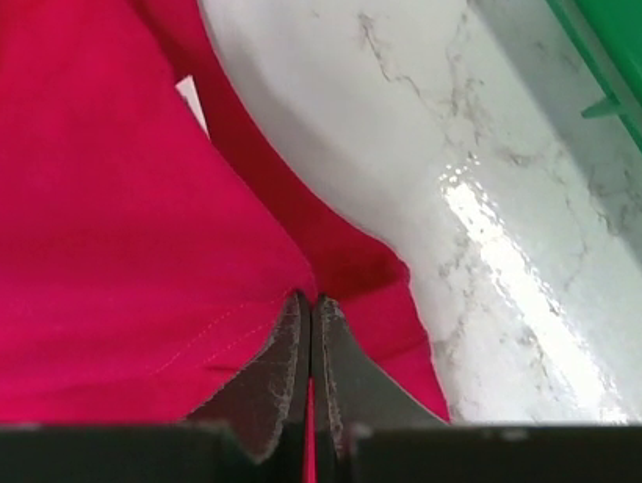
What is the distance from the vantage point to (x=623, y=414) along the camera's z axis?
0.614ft

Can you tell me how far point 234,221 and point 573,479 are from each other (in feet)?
0.486

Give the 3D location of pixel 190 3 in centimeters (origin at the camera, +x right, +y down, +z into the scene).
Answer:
(-3.9, -7.1, 18.2)

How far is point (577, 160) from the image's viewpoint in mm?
178

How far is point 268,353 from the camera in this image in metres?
0.107

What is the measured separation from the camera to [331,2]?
17.9 cm

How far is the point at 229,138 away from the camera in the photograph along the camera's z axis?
18.2cm

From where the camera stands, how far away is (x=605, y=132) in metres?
0.176

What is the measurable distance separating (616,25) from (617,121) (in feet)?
0.225

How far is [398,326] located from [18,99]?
0.130 m

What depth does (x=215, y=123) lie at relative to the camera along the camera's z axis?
0.595ft

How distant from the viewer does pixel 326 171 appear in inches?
7.33

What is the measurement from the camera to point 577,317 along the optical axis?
0.184 metres

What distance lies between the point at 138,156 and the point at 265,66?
1.82 inches

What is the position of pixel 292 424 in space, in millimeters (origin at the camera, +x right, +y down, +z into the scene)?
(-4, 23, 77)

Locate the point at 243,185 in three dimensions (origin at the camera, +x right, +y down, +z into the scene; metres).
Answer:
(-0.022, -0.016, 0.176)

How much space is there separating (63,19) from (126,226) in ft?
0.206

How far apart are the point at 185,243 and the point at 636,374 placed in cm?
14.0
